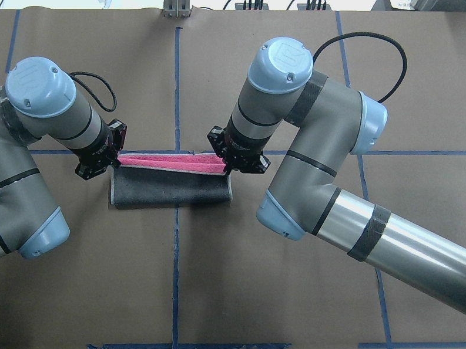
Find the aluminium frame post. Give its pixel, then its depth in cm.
(176, 3), 98.9 cm
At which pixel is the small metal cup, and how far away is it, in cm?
(422, 0), 108.1 cm
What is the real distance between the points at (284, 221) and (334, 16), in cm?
72.6
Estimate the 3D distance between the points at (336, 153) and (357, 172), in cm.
37.5
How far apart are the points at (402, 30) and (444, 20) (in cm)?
11.2
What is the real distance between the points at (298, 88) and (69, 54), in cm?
65.0
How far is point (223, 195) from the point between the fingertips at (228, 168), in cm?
5.5
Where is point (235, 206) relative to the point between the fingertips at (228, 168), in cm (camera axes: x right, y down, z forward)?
1.6, 7.7, 1.5
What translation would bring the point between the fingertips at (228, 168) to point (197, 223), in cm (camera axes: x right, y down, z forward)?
-6.2, 11.3, 0.1
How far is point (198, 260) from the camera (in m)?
0.82
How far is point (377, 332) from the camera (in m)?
0.77
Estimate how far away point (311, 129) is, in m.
0.56
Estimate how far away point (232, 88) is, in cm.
95.7
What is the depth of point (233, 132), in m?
0.67
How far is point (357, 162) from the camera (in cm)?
89.3
